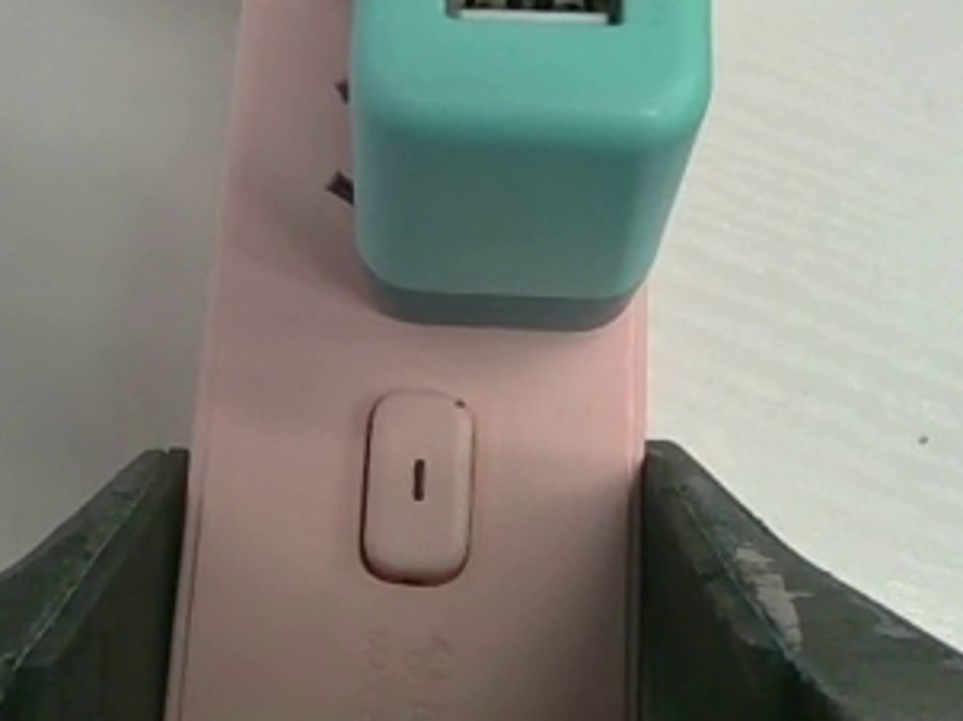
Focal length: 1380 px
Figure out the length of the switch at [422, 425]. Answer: 0.7 inches
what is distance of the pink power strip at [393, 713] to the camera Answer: 4.8 inches
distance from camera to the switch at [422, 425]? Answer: 5.1 inches
